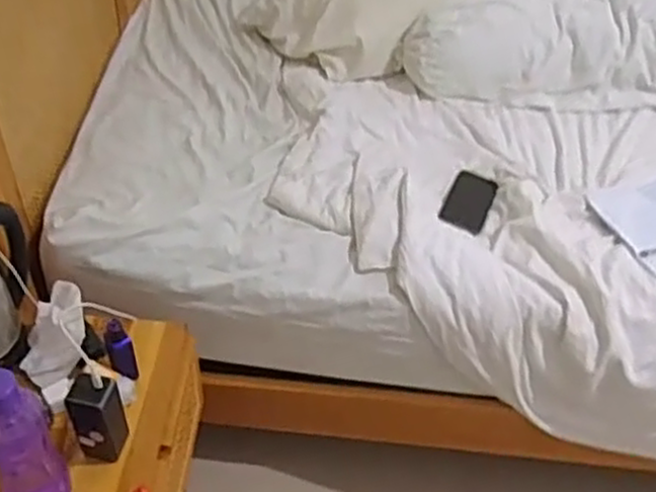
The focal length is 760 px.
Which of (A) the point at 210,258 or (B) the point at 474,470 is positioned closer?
(A) the point at 210,258

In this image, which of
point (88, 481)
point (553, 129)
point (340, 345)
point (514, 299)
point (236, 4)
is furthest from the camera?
point (236, 4)

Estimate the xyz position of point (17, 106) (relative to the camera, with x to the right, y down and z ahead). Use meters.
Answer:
(-0.568, -0.256, 1.345)

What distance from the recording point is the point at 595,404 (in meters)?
1.31

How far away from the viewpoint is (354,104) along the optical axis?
162.5 cm

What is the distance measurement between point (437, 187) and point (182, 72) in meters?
0.66

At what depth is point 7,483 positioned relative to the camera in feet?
2.85

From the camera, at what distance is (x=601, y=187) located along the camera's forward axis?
1.50 meters

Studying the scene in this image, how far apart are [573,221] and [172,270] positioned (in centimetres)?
70.6

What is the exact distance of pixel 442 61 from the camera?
1.63 metres

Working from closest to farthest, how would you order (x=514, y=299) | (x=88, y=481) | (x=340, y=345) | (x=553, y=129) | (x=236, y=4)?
(x=88, y=481)
(x=514, y=299)
(x=340, y=345)
(x=553, y=129)
(x=236, y=4)

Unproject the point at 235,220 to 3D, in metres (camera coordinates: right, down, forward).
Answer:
(-0.170, -0.047, 1.379)

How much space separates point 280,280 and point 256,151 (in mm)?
349

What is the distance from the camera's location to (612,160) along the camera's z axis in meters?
1.54

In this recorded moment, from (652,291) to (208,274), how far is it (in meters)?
0.72

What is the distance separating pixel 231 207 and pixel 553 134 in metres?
0.66

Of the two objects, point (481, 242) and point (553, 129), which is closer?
point (481, 242)

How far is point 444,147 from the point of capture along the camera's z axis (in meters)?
1.58

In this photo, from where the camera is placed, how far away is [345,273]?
4.360ft

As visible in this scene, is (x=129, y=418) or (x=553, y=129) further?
(x=553, y=129)

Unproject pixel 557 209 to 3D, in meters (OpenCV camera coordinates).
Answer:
(0.400, -0.063, 1.414)

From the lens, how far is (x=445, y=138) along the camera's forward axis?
1.60 m

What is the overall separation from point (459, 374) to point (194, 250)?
501 millimetres
